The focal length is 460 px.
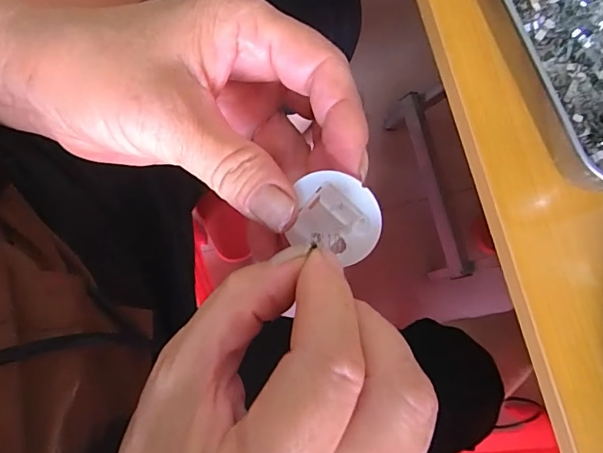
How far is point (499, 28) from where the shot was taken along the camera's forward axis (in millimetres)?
226

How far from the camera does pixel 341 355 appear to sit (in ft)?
0.362

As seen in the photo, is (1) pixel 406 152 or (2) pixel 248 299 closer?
(2) pixel 248 299

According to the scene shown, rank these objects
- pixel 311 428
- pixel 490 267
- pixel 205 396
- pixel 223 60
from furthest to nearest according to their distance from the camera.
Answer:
pixel 490 267
pixel 223 60
pixel 205 396
pixel 311 428

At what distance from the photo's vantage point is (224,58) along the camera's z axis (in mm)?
151

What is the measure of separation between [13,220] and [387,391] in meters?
0.193

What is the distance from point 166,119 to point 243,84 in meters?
0.046

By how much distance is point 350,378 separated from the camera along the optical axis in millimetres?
110

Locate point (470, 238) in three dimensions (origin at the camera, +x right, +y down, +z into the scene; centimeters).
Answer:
(27.8, 2.0, 75.1)

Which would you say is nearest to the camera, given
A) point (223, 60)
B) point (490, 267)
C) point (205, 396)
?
point (205, 396)

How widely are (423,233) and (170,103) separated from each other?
654 millimetres

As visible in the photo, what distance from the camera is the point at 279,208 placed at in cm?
14.3

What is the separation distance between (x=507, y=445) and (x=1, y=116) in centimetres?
61.0

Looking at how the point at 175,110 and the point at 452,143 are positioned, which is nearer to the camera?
the point at 175,110

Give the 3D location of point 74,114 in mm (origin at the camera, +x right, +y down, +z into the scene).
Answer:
(-72, -36, 144)

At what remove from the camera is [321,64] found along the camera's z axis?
15.2 cm

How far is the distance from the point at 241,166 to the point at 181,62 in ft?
0.126

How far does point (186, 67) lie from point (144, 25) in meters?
0.018

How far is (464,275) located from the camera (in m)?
0.649

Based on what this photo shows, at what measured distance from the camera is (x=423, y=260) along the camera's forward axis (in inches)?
28.87

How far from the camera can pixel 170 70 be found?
143 millimetres

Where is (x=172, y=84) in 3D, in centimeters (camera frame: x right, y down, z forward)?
(-4.0, -4.4, 14.2)

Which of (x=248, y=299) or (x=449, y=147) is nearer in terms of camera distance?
(x=248, y=299)
